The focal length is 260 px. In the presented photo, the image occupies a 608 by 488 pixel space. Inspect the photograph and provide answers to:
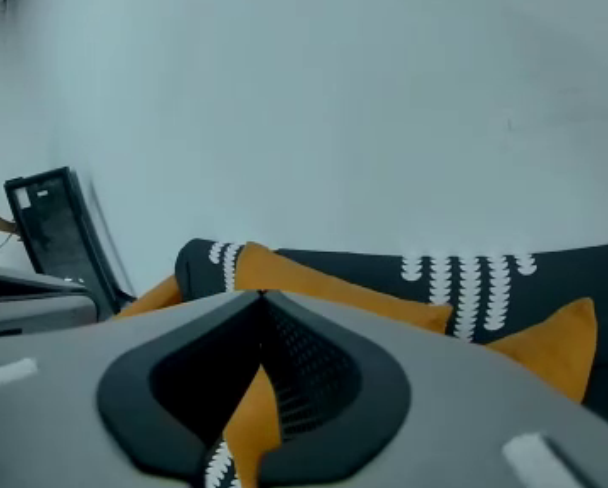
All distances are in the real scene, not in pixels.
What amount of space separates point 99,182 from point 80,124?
1.025ft

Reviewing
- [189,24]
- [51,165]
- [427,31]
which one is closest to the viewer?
[427,31]

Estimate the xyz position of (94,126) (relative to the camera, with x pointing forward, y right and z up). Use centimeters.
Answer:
(84.7, -95.1, 48.2)

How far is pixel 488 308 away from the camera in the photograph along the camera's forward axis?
1.669 ft

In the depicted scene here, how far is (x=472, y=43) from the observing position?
0.340 metres

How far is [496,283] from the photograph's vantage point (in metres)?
0.494

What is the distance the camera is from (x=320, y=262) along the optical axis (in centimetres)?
67.0

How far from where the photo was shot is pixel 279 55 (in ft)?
1.554

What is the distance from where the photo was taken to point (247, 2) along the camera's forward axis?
0.422 m

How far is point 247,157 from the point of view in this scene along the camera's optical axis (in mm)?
642

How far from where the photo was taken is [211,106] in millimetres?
600

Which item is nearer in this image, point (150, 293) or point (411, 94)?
point (411, 94)

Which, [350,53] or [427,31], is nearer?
[427,31]

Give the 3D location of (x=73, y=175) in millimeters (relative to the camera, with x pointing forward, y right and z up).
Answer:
(1115, -1337, 321)

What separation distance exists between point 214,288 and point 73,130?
1138mm

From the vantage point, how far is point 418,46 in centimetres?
37.8

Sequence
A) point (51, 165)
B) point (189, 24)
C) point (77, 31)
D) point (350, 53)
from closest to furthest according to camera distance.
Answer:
point (350, 53)
point (189, 24)
point (77, 31)
point (51, 165)

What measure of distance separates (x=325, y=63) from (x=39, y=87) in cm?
186.6

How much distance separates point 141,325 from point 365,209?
1.854ft

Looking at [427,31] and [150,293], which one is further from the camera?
[150,293]

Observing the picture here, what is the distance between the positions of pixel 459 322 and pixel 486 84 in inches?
19.01

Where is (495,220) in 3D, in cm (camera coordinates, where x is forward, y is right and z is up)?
(49.7, 40.7, 3.0)

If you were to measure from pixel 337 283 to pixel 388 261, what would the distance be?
0.156 metres
